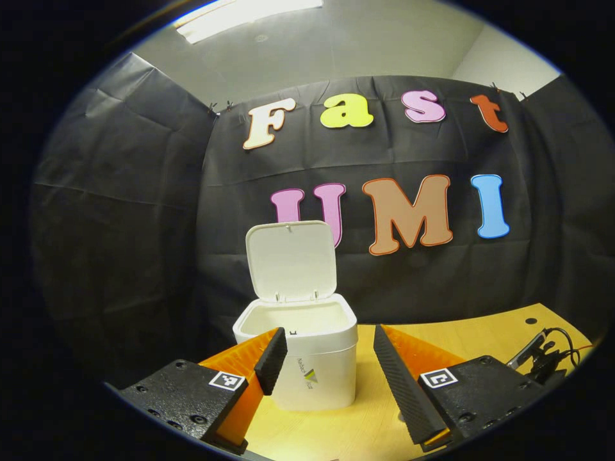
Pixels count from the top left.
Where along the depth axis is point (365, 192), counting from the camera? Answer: approximately 26.9 inches
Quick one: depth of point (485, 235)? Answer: approximately 20.4 inches
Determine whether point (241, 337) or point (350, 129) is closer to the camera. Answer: point (241, 337)
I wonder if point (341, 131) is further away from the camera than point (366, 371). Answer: yep
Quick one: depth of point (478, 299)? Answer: approximately 20.7 inches
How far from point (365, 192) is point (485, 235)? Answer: approximately 19.3 inches
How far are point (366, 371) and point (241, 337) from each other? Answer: approximately 14.3 inches
